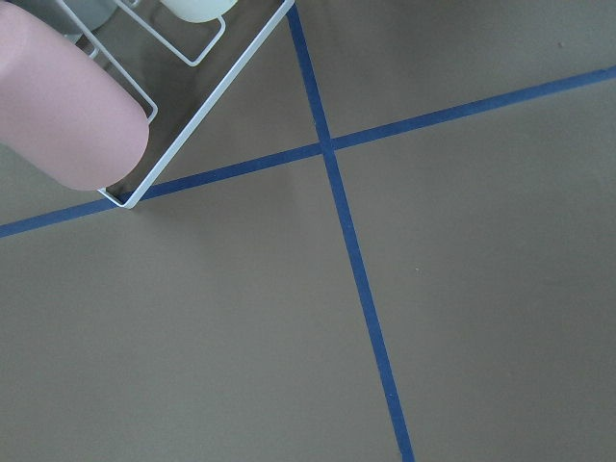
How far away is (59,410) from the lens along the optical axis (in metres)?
0.37

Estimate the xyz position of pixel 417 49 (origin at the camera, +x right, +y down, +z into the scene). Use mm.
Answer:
(91, -152, 370)

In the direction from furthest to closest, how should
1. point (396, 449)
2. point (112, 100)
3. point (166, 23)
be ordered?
point (166, 23)
point (396, 449)
point (112, 100)

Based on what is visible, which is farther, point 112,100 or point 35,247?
point 35,247

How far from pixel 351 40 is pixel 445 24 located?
3.09 inches

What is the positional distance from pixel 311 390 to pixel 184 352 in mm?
108

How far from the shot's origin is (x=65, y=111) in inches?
10.14

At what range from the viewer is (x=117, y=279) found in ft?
1.22

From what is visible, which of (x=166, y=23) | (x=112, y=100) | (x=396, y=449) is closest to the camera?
(x=112, y=100)

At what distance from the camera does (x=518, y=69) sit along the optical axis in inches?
14.41

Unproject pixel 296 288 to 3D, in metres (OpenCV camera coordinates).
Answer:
(-0.009, 0.045, 0.365)

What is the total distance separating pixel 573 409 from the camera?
13.83 inches

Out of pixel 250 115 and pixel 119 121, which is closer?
pixel 119 121

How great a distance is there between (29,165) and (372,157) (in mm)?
291

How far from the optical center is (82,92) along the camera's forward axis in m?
0.26

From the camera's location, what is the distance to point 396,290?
1.187ft

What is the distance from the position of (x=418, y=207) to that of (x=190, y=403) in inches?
9.66

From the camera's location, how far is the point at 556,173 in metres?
0.36

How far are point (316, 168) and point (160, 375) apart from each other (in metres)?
0.21

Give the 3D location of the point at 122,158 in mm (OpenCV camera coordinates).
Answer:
(-124, -50, 298)

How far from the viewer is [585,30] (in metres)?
0.36

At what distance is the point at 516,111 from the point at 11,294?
0.45 metres
